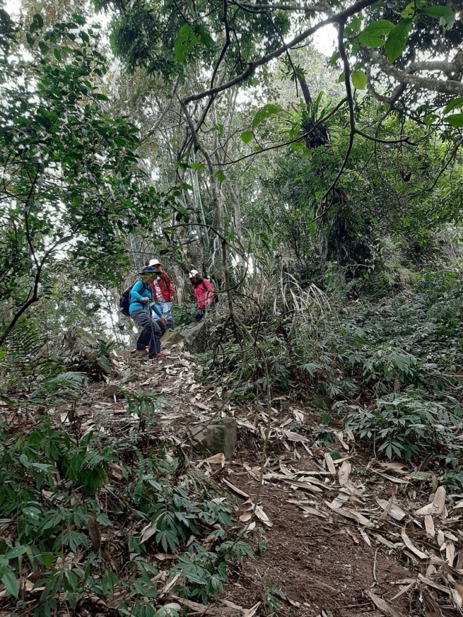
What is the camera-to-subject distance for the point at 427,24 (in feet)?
19.4

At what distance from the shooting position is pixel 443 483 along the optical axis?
118 inches

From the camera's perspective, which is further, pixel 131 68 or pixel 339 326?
pixel 131 68

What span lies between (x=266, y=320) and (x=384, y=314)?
2373mm

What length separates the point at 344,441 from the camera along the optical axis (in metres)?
3.56

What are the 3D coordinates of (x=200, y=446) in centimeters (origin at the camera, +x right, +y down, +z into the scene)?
(-26, 116, 318)

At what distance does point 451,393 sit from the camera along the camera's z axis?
3945 mm

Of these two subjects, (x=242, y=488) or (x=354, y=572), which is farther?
(x=242, y=488)

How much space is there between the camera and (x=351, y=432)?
3633 mm

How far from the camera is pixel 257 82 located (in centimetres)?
657

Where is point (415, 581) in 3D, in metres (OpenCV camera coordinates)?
(1.06, 1.57, 2.17)

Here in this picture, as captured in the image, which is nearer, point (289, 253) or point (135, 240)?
point (289, 253)

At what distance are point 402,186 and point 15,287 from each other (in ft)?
20.8

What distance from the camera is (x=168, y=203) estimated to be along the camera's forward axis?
3227mm

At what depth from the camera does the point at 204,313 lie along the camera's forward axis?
6695 mm

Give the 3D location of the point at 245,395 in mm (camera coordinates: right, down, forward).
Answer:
(150, 925, 4012)

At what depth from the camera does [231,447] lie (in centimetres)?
333

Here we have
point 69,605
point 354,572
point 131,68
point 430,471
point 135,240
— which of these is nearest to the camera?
point 69,605

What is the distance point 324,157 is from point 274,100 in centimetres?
575

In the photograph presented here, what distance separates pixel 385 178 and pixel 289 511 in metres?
6.96

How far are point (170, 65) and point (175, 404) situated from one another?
392cm

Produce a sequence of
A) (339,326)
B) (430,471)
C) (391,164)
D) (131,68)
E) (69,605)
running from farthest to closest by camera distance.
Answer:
1. (391,164)
2. (131,68)
3. (339,326)
4. (430,471)
5. (69,605)

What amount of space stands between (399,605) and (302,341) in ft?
9.09
